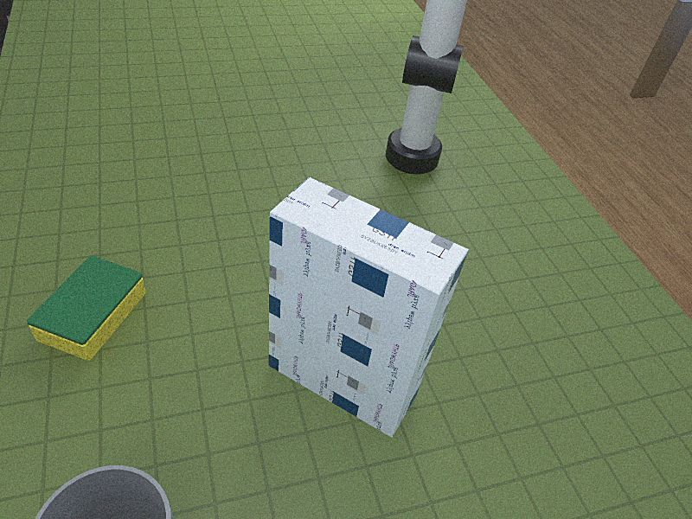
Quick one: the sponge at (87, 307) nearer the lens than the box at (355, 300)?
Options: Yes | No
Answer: No
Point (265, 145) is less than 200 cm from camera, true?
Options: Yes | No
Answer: Yes
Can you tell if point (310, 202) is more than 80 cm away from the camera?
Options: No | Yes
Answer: No
